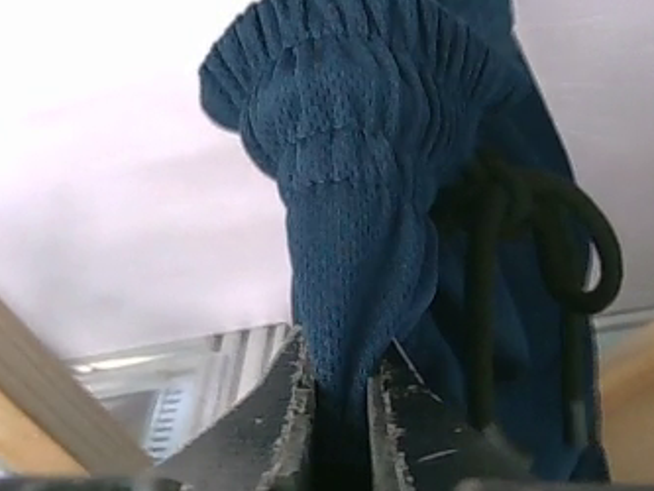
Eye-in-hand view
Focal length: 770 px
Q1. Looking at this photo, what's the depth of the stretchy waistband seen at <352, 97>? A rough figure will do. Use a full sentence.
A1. In camera coordinates, the stretchy waistband seen at <352, 97> has a depth of 14 cm.

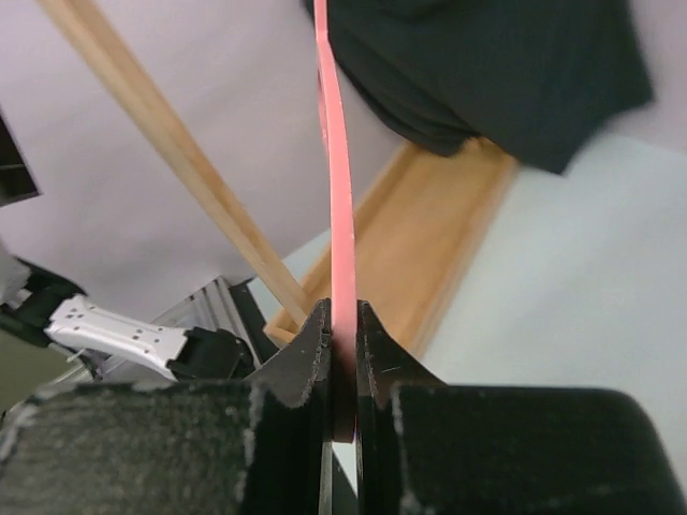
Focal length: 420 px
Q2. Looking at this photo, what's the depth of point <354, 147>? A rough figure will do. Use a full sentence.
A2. In camera coordinates, point <354, 147> has a depth of 88 cm.

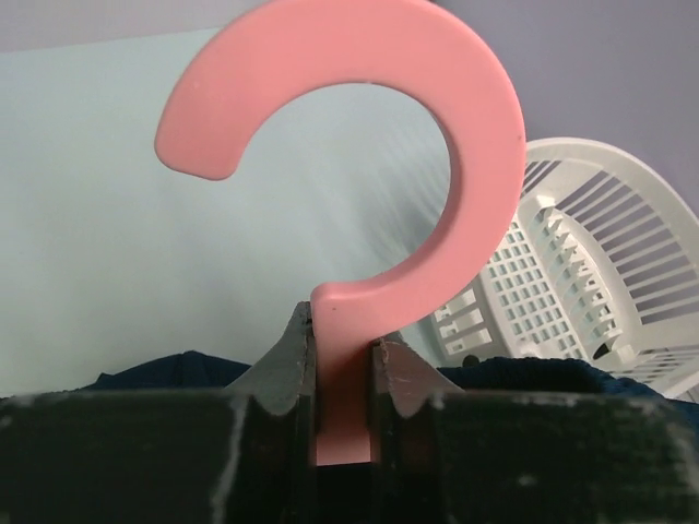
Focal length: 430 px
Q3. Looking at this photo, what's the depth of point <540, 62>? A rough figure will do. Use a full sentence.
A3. In camera coordinates, point <540, 62> has a depth of 69 cm.

